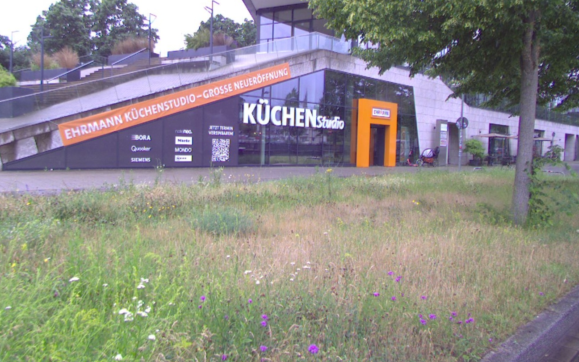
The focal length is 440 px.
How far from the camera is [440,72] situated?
9803 millimetres

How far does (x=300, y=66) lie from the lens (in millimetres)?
23387

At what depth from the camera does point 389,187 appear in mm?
12247

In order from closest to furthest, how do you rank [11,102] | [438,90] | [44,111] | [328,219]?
[328,219], [11,102], [44,111], [438,90]

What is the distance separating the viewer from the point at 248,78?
69.0 ft

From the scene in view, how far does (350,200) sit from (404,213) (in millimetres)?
1711

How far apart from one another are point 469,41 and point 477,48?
94cm

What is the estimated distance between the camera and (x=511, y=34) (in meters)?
7.75

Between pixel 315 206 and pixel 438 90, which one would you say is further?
pixel 438 90

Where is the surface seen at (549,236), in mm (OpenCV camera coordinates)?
(3605, 730, 6747)

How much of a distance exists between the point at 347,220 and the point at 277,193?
2515 mm

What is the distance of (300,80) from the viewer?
23.7 m

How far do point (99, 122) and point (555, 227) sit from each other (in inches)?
571

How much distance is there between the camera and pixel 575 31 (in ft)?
29.7

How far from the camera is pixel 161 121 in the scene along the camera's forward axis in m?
18.0

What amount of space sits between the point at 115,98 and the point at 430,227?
1499 centimetres

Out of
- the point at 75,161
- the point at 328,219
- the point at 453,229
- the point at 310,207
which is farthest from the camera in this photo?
the point at 75,161

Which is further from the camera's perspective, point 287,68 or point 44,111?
point 287,68

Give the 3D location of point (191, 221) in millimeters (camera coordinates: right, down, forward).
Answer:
(-1394, 558, 6219)

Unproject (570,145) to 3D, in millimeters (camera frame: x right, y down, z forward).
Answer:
(39731, -5092, 68506)

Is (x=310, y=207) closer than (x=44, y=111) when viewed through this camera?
Yes

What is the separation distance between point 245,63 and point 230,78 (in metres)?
2.52

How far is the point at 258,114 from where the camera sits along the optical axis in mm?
21496
